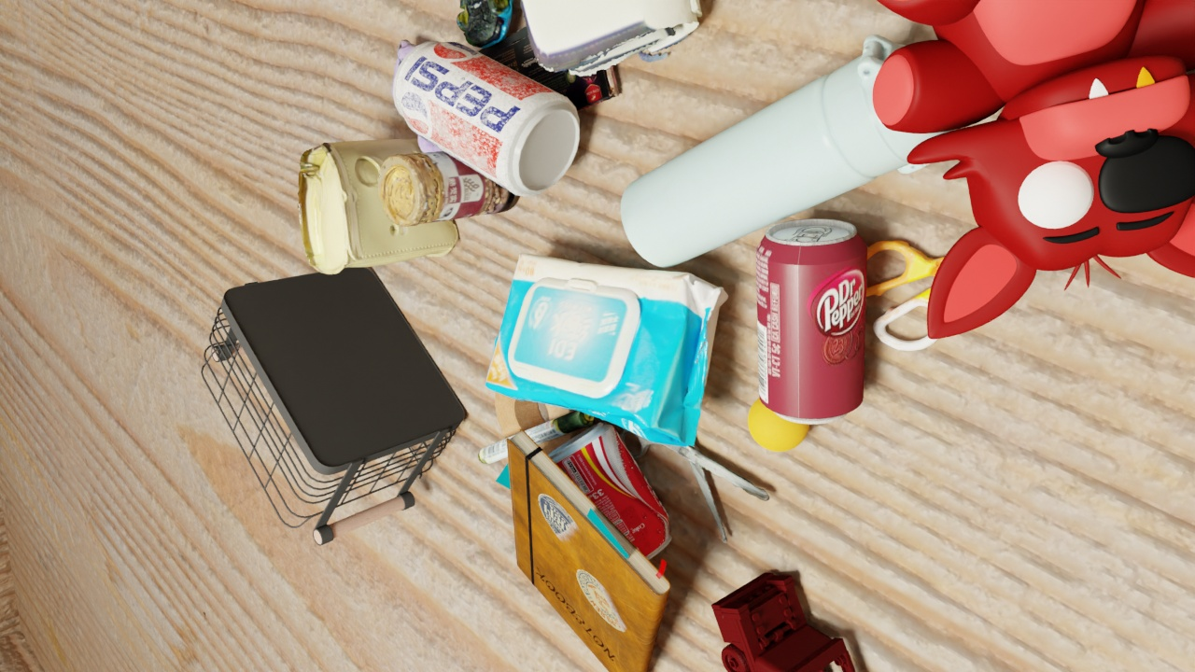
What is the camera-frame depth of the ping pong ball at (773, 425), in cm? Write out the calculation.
Edge pixels: (748, 411), (803, 440)
Actual span across the line of sight ~ 4.1 cm
Span in pixels = sqrt((803 - 748)**2 + (440 - 411)**2) = 62 px
Focal length ~ 860 px
Distance = focal length * actual span / span in pixels = 860 * 4.1 / 62 = 56.9 cm
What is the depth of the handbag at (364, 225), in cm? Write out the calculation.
Edge pixels: (300, 225), (457, 225)
Actual span across the line of sight ~ 13.9 cm
Span in pixels = 457 - 300 = 157 px
Distance = focal length * actual span / span in pixels = 860 * 13.9 / 157 = 76.1 cm
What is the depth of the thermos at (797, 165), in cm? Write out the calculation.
Edge pixels: (650, 263), (933, 133)
Actual span across the line of sight ~ 18.7 cm
Span in pixels = sqrt((933 - 650)**2 + (263 - 133)**2) = 311 px
Distance = focal length * actual span / span in pixels = 860 * 18.7 / 311 = 51.7 cm
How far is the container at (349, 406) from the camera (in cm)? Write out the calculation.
Edge pixels: (256, 282), (385, 516)
Actual span across the line of sight ~ 26.4 cm
Span in pixels = sqrt((385 - 256)**2 + (516 - 282)**2) = 267 px
Distance = focal length * actual span / span in pixels = 860 * 26.4 / 267 = 85.0 cm
